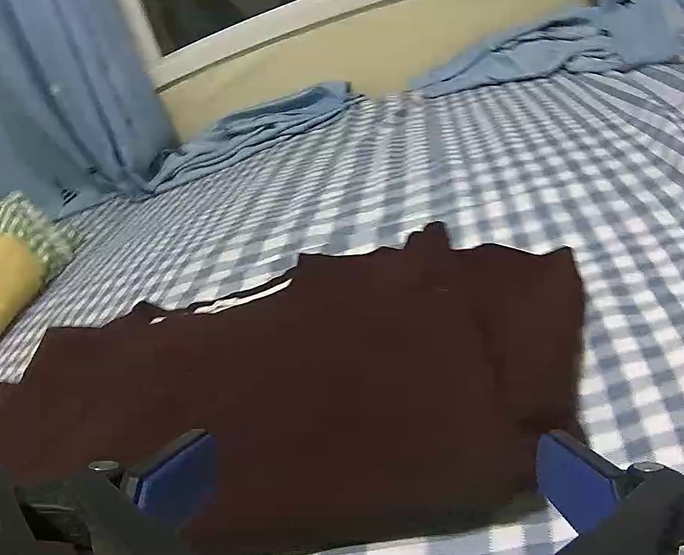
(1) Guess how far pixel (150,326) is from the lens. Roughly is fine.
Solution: roughly 59 cm
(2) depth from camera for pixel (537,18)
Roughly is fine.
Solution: roughly 118 cm
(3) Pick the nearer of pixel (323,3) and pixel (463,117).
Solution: pixel (463,117)
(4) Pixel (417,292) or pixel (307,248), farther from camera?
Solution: pixel (307,248)
